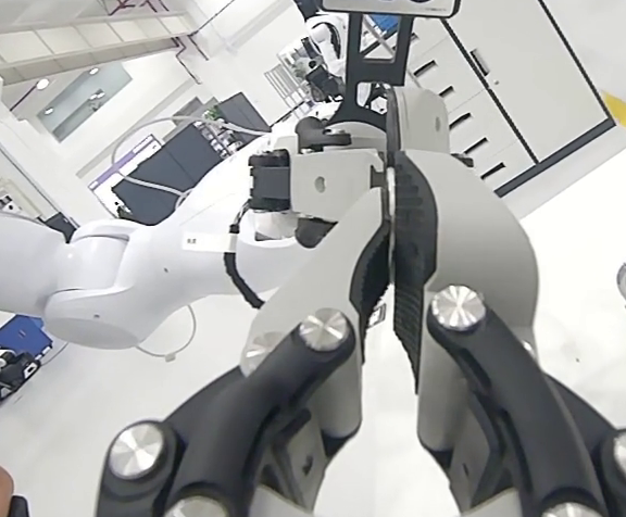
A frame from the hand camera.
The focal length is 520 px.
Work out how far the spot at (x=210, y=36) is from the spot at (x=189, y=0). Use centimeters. 105.0 cm
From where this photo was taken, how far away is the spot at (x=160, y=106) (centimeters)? 593.5 cm
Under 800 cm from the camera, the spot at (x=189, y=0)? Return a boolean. true
